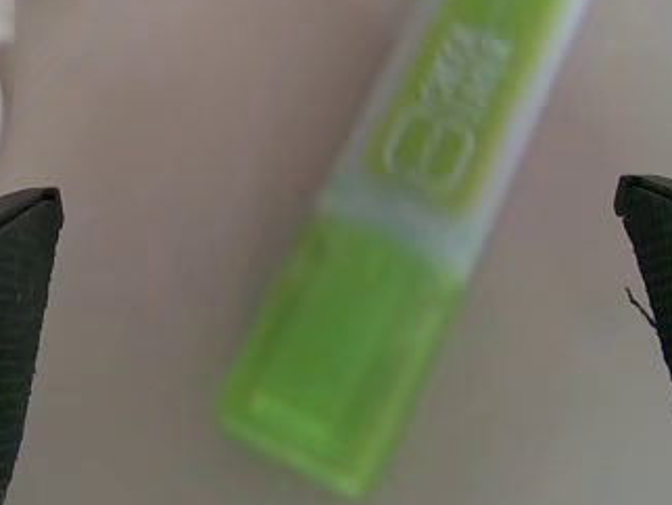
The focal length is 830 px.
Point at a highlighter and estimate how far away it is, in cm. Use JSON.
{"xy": [426, 182], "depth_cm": 14.9}
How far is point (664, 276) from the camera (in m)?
0.092
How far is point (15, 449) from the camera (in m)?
0.085
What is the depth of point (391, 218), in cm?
14.8
